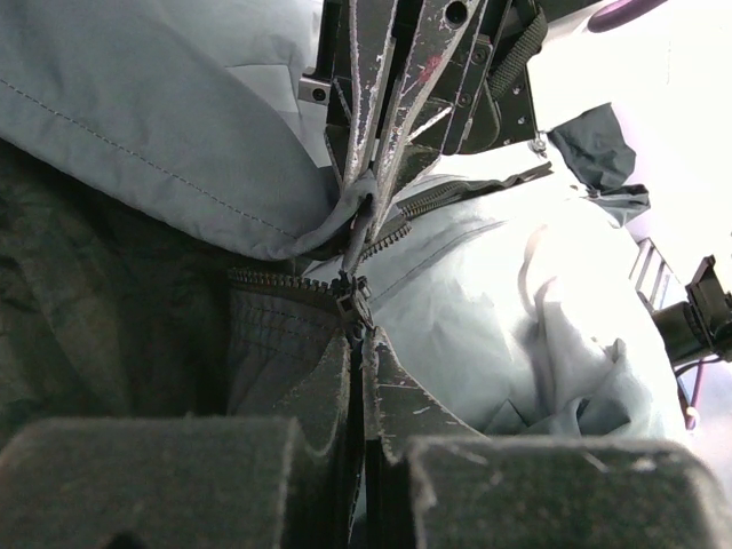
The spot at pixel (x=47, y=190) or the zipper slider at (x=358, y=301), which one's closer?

zipper slider at (x=358, y=301)

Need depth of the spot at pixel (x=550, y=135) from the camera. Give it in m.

0.698

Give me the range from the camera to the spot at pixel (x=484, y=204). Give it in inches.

17.3

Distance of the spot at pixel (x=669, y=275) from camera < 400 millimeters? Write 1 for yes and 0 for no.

0

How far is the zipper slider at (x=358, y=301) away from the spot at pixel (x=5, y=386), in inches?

5.0

